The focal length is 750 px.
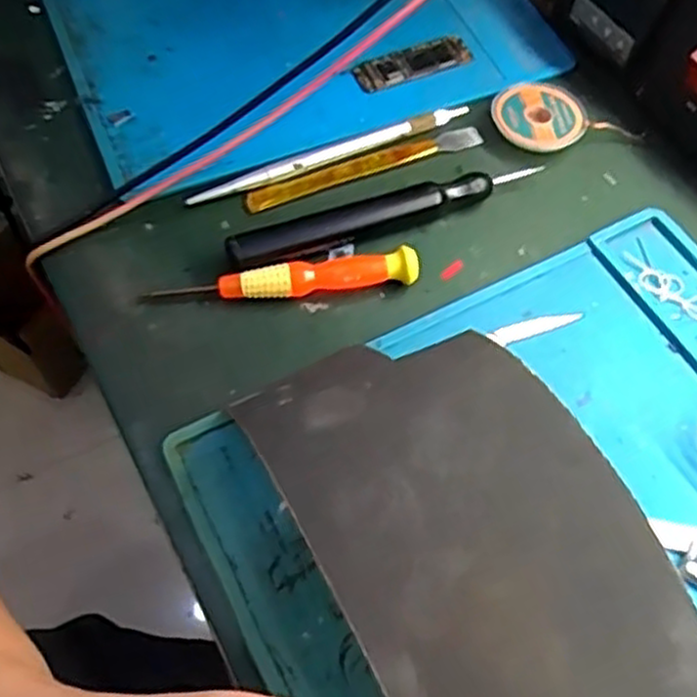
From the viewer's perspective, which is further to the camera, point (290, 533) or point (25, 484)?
point (25, 484)

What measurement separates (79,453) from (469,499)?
0.90 m

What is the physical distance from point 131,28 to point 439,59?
16.0 centimetres

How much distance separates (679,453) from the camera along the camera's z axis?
11.61 inches

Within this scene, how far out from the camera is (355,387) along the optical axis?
0.27 metres

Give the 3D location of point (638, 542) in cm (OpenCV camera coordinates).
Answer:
(8.9, 6.0, 23.5)

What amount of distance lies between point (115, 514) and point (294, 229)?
2.718 ft

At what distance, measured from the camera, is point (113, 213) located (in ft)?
1.08

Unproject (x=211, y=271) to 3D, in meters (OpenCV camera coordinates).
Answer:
(-0.059, -0.033, 0.322)

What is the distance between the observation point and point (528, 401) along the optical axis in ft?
0.83

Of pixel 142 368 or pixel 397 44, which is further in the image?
pixel 397 44

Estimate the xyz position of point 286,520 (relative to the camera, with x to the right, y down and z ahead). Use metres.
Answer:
(-0.023, 0.063, 0.275)

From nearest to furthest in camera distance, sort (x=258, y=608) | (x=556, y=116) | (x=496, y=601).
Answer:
(x=496, y=601), (x=258, y=608), (x=556, y=116)

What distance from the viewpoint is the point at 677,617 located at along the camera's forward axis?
0.23 metres

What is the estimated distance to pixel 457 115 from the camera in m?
0.37

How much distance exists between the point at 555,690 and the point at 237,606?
10.7 cm

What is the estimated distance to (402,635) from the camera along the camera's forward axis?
22.0 cm

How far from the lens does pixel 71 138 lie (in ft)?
1.18

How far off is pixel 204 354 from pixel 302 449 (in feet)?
0.27

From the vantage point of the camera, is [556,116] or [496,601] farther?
[556,116]

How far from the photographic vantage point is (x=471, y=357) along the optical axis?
0.27 m

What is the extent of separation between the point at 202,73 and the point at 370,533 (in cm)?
26.4

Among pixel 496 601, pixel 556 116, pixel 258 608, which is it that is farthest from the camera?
pixel 556 116
